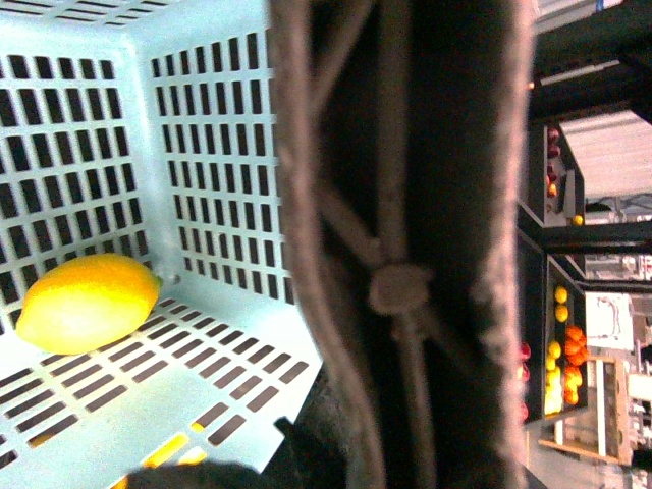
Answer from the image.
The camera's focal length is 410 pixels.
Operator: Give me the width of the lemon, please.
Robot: around 60 mm
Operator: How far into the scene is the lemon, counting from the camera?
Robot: around 252 mm
